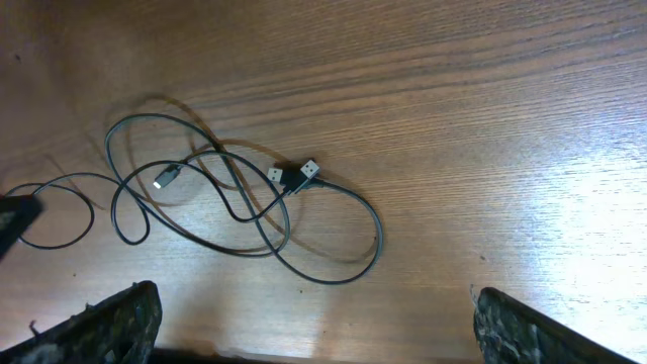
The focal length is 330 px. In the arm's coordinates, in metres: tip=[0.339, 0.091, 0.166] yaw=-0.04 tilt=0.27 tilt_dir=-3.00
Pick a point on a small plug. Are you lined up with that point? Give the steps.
Small plug: at (169, 173)
Spot straight below the gripper: (383, 124)
Gap right in the picture ≈ -0.202 m
Gap up in the picture ≈ -0.065 m
Picture right, in the arm's axes = (cos(yaw), sin(yaw)) = (cos(-0.04), sin(-0.04)) = (0.999, -0.040)
Picture up, in the arm's axes = (-sin(yaw), cos(yaw)) = (0.040, 0.999)
Move = gap right × picture right + gap up × picture up = -0.202 × (0.999, -0.040) + (-0.065) × (0.040, 0.999) = (-0.204, -0.057) m
Goal = tip + move = (0.339, 0.091) + (-0.204, -0.057) = (0.135, 0.034) m
Distance to move = √((-0.204)² + (-0.057)²) = 0.212 m
Lined up (within 0.02 m)? 0.212 ≥ 0.02, so no
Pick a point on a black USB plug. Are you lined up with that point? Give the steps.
Black USB plug: at (293, 178)
Spot straight below the gripper: (383, 124)
Gap right in the picture ≈ -0.070 m
Gap up in the picture ≈ -0.052 m
Picture right, in the arm's axes = (cos(yaw), sin(yaw)) = (cos(-0.04), sin(-0.04)) = (0.999, -0.040)
Picture up, in the arm's axes = (-sin(yaw), cos(yaw)) = (0.040, 0.999)
Move = gap right × picture right + gap up × picture up = -0.070 × (0.999, -0.040) + (-0.052) × (0.040, 0.999) = (-0.072, -0.049) m
Goal = tip + move = (0.339, 0.091) + (-0.072, -0.049) = (0.267, 0.042) m
Distance to move = √((-0.072)² + (-0.049)²) = 0.087 m
Lined up (within 0.02 m)? 0.087 ≥ 0.02, so no
